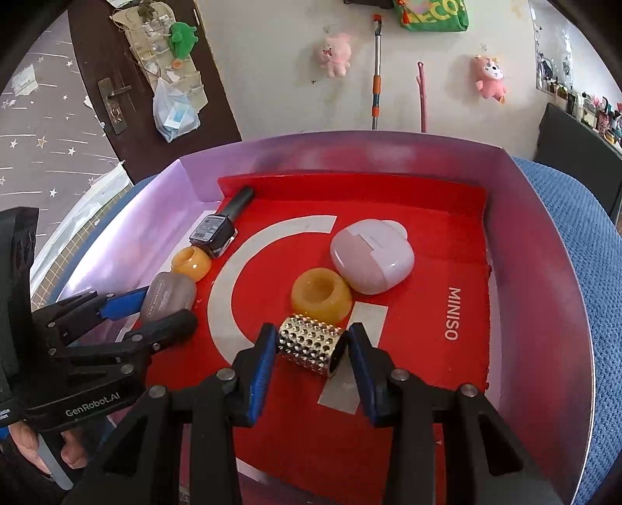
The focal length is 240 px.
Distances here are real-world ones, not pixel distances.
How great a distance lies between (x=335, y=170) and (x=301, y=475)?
0.207 m

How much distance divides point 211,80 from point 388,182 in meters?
1.369

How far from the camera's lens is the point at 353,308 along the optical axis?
0.139m

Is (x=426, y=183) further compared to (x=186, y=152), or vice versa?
(x=186, y=152)

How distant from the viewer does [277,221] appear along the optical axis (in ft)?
0.678

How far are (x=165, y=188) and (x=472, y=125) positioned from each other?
1.333 metres

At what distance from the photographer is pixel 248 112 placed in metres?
1.147

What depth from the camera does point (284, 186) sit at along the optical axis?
0.207 meters

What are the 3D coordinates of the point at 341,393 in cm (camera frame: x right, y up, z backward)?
(1.5, -6.2, -11.0)

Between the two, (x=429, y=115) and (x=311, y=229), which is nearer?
(x=311, y=229)

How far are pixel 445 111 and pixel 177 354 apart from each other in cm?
133.4

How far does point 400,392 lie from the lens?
0.068 m

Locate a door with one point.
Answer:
[116, 97]

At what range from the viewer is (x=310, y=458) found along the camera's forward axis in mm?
90

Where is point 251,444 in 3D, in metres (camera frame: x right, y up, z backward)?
(-0.032, -0.091, -0.098)

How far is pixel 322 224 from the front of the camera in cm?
19.2

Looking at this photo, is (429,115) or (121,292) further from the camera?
(429,115)

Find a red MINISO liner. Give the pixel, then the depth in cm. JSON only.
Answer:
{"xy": [446, 248], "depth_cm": 14.8}

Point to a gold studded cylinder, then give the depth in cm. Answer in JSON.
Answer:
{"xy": [311, 343], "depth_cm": 10.9}

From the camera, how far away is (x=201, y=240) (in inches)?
7.26
